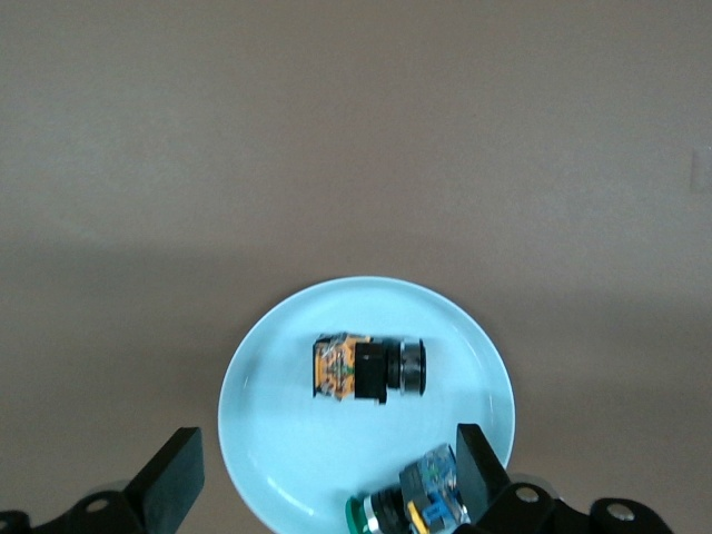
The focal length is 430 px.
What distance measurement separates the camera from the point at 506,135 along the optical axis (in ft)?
0.884

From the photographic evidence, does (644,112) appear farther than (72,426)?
No

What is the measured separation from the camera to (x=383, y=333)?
0.917ft

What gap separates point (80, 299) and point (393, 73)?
0.249m

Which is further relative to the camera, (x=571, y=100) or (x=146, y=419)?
(x=146, y=419)

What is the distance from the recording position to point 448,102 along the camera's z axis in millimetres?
268

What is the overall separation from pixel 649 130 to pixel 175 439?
0.309 m

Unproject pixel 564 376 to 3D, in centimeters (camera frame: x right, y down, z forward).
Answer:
(13.6, 6.9, 28.3)

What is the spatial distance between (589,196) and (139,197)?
0.942 ft

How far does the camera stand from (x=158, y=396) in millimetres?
287

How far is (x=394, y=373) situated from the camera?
0.828 ft

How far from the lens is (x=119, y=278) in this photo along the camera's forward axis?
11.02 inches

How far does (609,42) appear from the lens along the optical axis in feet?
0.864

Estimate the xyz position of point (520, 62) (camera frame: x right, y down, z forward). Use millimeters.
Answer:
(100, -130, 265)

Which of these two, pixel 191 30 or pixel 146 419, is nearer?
pixel 191 30

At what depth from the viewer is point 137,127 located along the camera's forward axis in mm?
271

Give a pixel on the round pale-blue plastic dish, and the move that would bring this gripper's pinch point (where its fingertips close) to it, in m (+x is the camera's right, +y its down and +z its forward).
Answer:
(267, 445), offset (-0.051, 0.053, 0.121)

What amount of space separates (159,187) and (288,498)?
0.221 metres
